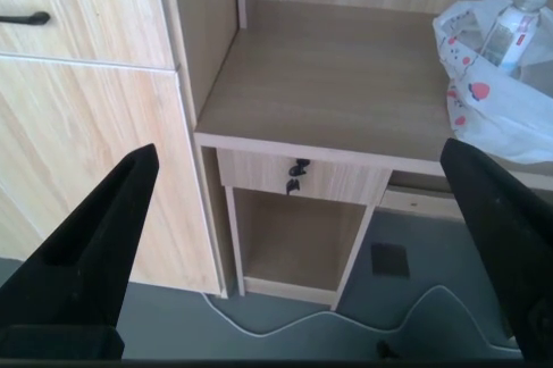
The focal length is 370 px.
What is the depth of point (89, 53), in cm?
46.6
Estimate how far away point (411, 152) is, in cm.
52.4
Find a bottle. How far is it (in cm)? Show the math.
Location: (514, 27)
Edge pixels: (498, 15), (534, 34)
Size in the image = √((534 - 498)² + (34 - 15)²) = 41 px
True size ≈ 5.2 cm
Distance = focal length × true size / size in the image = 370 × 5.2 / 41 = 46.9 cm
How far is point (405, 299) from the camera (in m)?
1.027
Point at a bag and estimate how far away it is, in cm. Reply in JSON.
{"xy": [534, 118], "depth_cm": 47.4}
